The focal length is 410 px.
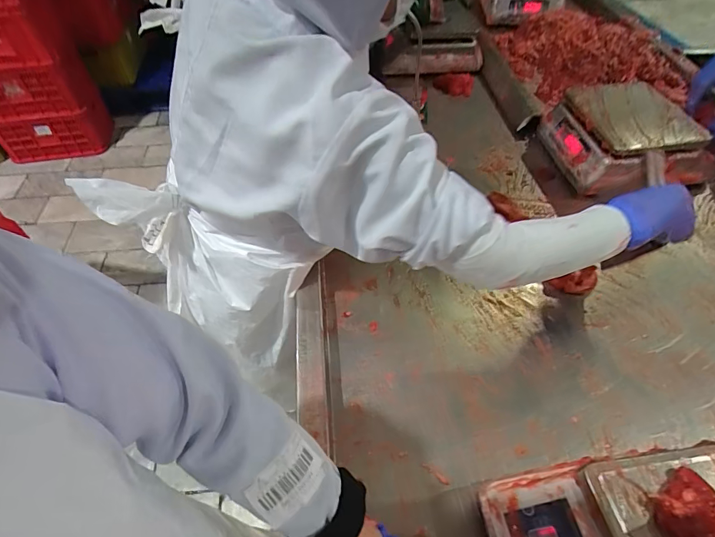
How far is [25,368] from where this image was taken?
0.173 metres

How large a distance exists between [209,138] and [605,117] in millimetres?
747

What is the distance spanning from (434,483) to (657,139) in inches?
28.66

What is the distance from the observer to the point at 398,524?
481 millimetres

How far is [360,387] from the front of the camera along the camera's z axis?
581 mm

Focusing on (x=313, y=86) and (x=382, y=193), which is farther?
(x=382, y=193)

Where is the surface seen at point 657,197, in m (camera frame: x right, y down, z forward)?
(0.379, -0.090, 0.549)

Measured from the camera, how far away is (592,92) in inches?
34.65

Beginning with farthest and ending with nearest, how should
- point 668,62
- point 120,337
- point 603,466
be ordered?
point 668,62
point 603,466
point 120,337

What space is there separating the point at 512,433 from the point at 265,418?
1.212ft

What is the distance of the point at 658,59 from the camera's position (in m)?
1.117

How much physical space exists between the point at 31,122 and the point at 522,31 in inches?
96.70

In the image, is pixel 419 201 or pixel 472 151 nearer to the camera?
pixel 419 201

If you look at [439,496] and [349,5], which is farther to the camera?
[439,496]

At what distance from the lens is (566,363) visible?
63.1cm

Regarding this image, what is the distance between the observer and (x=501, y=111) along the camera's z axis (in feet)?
3.371

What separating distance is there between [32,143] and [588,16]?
267.7 centimetres

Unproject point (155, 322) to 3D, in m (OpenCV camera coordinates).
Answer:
(-0.142, 0.038, 0.280)

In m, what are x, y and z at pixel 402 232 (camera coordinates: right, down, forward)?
(0.050, -0.040, 0.474)

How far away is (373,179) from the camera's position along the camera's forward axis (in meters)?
0.452

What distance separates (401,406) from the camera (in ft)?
1.863

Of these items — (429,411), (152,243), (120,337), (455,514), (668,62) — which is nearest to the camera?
(120,337)

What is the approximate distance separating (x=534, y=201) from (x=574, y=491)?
0.574 metres
